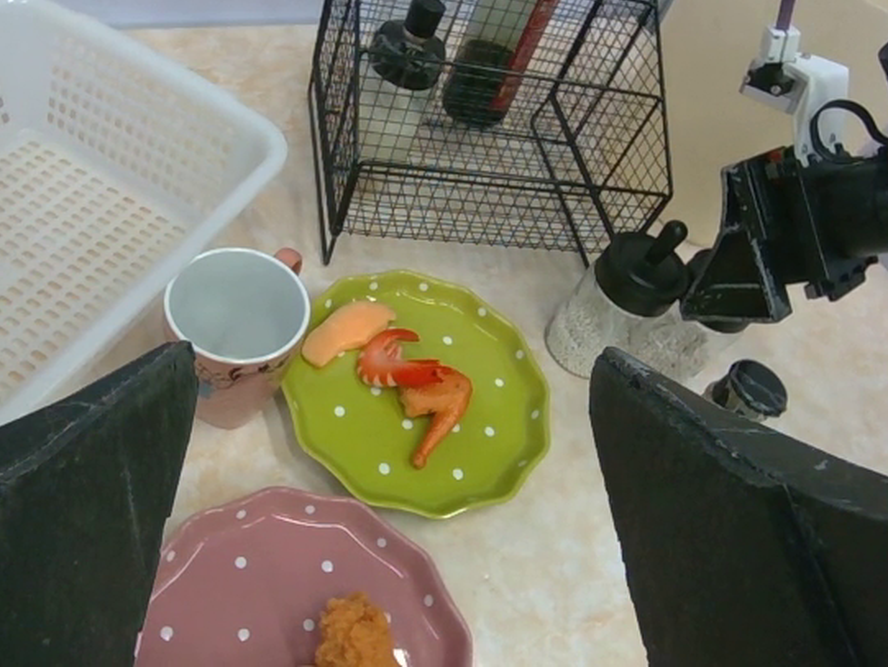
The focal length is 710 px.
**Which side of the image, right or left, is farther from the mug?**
Right.

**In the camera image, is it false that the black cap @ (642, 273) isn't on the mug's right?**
Yes.

